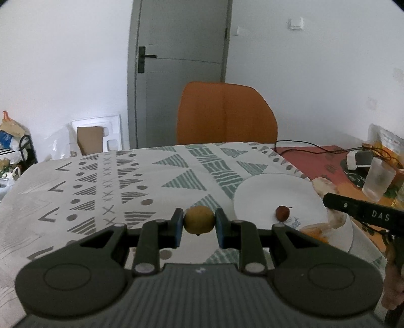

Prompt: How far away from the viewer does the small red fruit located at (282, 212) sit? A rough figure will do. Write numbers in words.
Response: Twenty-seven centimetres.

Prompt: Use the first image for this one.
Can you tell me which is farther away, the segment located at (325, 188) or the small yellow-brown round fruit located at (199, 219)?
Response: The segment.

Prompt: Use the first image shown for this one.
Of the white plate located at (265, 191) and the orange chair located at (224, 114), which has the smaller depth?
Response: The white plate.

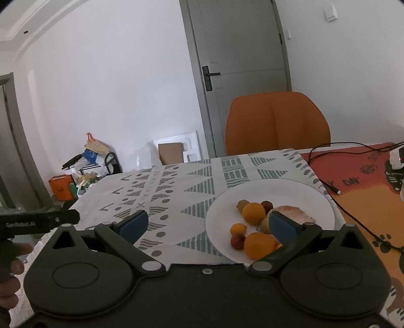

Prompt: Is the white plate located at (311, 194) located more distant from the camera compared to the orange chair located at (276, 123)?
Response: No.

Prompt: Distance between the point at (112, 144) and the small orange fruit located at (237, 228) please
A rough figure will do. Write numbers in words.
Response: One hundred ninety-four centimetres.

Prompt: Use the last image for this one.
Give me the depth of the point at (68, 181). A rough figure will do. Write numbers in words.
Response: One hundred eighty-seven centimetres.

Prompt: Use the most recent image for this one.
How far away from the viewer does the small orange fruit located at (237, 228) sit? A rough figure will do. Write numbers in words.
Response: Twenty-eight centimetres.

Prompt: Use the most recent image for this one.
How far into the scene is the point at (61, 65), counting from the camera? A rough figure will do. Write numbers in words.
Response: One hundred forty-four centimetres.

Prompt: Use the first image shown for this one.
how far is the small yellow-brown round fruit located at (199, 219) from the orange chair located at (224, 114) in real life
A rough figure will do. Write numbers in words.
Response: Seventy-two centimetres.

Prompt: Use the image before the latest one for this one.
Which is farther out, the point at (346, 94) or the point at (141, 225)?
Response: The point at (346, 94).

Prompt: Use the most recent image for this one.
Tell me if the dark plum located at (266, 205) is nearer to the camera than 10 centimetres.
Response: No.

